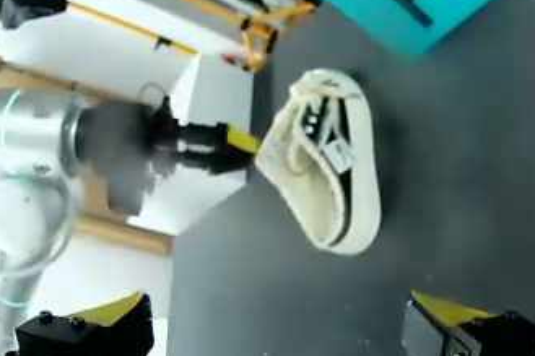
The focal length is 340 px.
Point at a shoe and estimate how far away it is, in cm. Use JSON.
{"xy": [317, 147], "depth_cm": 35.7}
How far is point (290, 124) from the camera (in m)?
0.393
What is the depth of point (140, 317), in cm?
9.6
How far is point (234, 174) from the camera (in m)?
0.642
